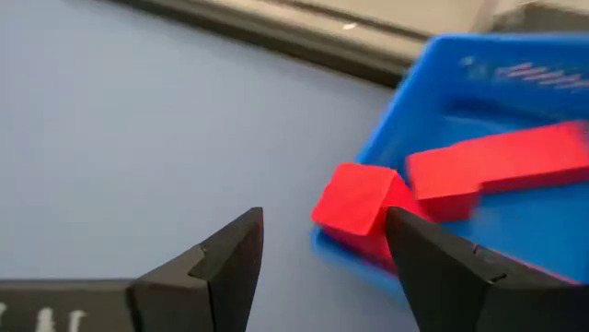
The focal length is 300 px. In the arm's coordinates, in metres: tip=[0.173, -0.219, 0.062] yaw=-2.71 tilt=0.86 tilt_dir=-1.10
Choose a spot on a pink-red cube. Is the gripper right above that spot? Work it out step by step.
Pink-red cube: pixel (361, 197)
Spot straight below the gripper: (323, 224)
Error right in the image ≈ 0.015 m
Error up in the image ≈ 0.009 m
Image right, in the arm's axes = (cos(yaw), sin(yaw)) = (cos(-2.71), sin(-2.71)) = (-0.908, -0.418)
Image up, in the arm's axes = (-sin(yaw), cos(yaw)) = (0.418, -0.908)
Move = error right × image right + error up × image up = 0.015 × (-0.908, -0.418) + 0.009 × (0.418, -0.908) = (-0.010, -0.014) m
Target = tip + move = (0.173, -0.219) + (-0.010, -0.014) = (0.163, -0.233) m
Distance to move = √((-0.010)² + (-0.014)²) = 0.017 m
Lined up (within 0.02 m)? 0.017 < 0.02, so yes
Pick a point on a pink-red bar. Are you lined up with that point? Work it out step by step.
Pink-red bar: pixel (497, 171)
Spot straight below the gripper: (323, 224)
Error right in the image ≈ 0.093 m
Error up in the image ≈ 0.037 m
Image right, in the arm's axes = (cos(yaw), sin(yaw)) = (cos(-2.71), sin(-2.71)) = (-0.908, -0.418)
Image up, in the arm's axes = (-sin(yaw), cos(yaw)) = (0.418, -0.908)
Move = error right × image right + error up × image up = 0.093 × (-0.908, -0.418) + 0.037 × (0.418, -0.908) = (-0.069, -0.072) m
Target = tip + move = (0.173, -0.219) + (-0.069, -0.072) = (0.104, -0.291) m
Distance to move = √((-0.069)² + (-0.072)²) = 0.100 m
Lined up (within 0.02 m)? 0.100 ≥ 0.02, so no
